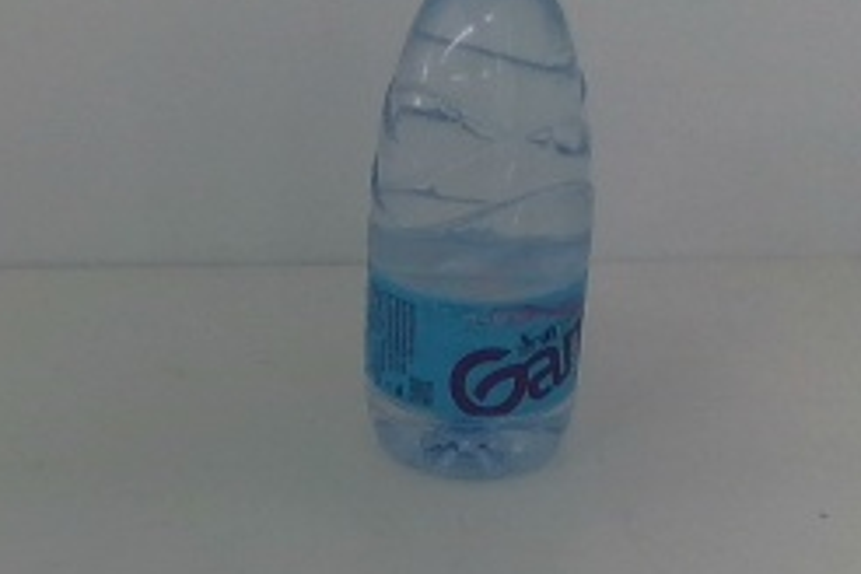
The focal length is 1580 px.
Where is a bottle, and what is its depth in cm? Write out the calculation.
Location: (481, 180)
Edges: (372, 173), (589, 186)
Span in the image = √((589 - 372)² + (186 - 173)²) = 217 px
Physical span ≈ 6.1 cm
Depth = focal length · physical span / span in the image = 1580 · 6.1 / 217 = 44.4 cm
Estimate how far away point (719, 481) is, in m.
0.478
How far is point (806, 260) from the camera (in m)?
0.623
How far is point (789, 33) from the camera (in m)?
0.574
